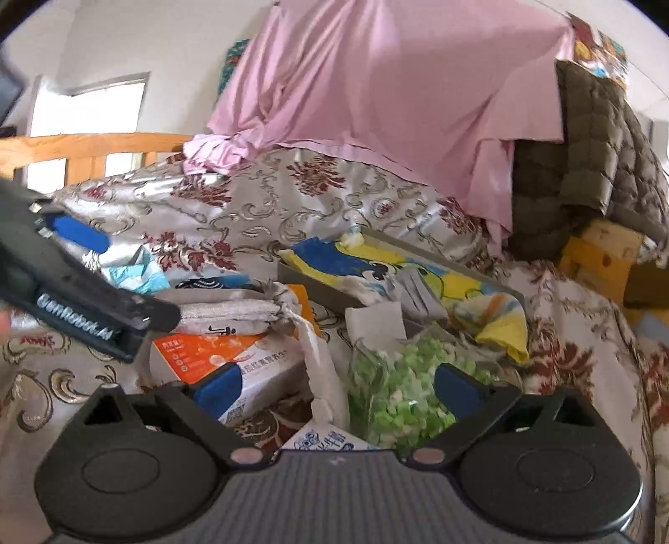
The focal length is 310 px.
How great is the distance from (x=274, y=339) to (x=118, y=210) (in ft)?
1.094

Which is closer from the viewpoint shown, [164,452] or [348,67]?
[164,452]

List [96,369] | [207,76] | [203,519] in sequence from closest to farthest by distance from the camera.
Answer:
[203,519] < [96,369] < [207,76]

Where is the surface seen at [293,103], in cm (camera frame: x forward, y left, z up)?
(96.0, 16.2, 66.7)

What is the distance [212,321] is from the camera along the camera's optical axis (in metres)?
0.230

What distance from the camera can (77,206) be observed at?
310 mm

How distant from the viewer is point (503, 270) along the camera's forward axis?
651 millimetres

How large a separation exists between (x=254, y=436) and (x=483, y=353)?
23.2cm

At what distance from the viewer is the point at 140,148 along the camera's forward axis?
24.15 inches

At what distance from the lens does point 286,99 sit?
37.81 inches

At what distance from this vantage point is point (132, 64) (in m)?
1.054

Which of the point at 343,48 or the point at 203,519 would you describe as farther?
the point at 343,48

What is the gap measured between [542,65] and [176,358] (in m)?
1.114

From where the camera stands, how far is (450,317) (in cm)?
36.7

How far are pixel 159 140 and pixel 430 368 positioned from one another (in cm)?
85.2

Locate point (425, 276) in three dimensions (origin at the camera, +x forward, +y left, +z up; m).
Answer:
(0.548, -0.157, 0.025)

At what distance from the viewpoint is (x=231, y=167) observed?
2.559 ft

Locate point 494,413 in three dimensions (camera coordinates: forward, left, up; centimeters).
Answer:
(6.9, -4.1, -3.2)

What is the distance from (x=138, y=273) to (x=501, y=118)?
0.932 m

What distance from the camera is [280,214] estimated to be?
2.026 ft

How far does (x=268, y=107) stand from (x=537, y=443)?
1.243 meters

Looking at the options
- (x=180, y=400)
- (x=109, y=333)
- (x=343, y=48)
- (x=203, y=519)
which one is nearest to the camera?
(x=203, y=519)

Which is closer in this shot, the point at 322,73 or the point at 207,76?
the point at 322,73
